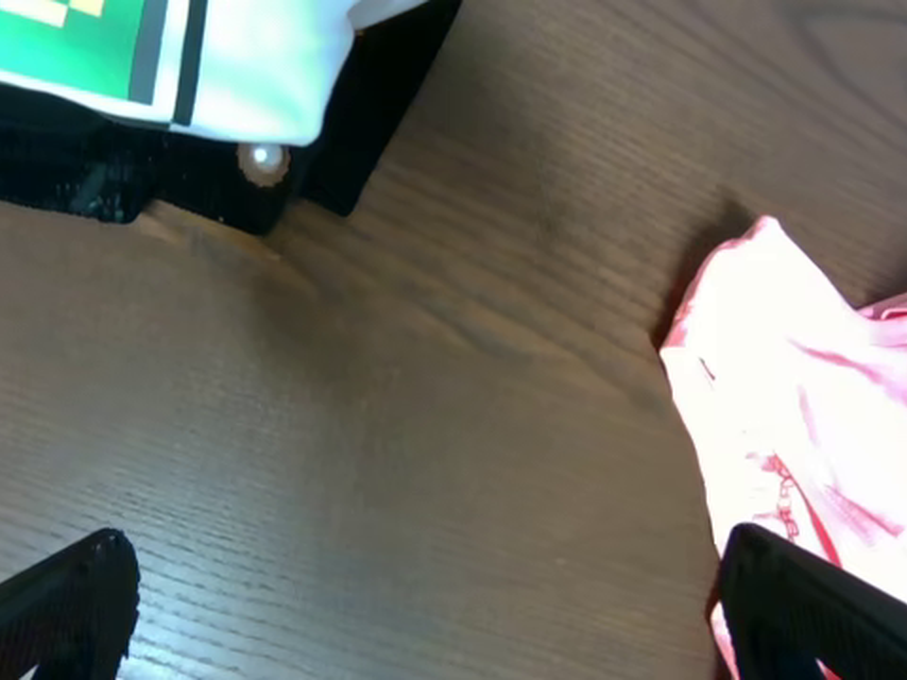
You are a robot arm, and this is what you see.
Prompt: Which direction and how far sideways to align the fingertips with the pink cloth at [847, 405]?
Response: The left-right offset of the pink cloth at [847, 405] with respect to the end effector is 22.9 cm right.

Prompt: From where this photo was taken, how far away is the pink cloth at [847, 405]?
Response: The camera is separated from the pink cloth at [847, 405] by 32.3 cm.

